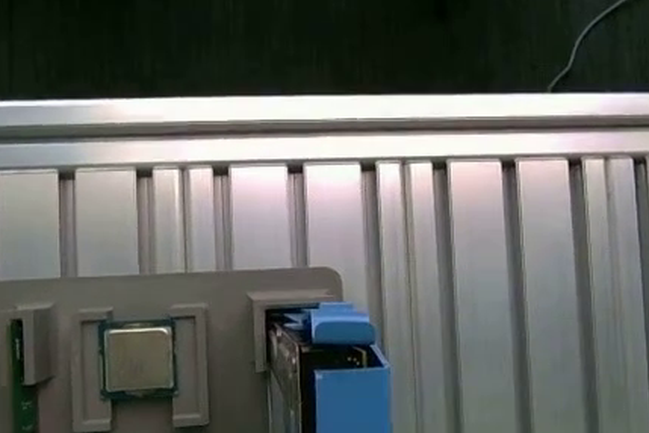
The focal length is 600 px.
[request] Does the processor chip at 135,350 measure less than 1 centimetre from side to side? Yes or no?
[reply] no
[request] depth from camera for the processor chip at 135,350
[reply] It's about 0.285 metres away.
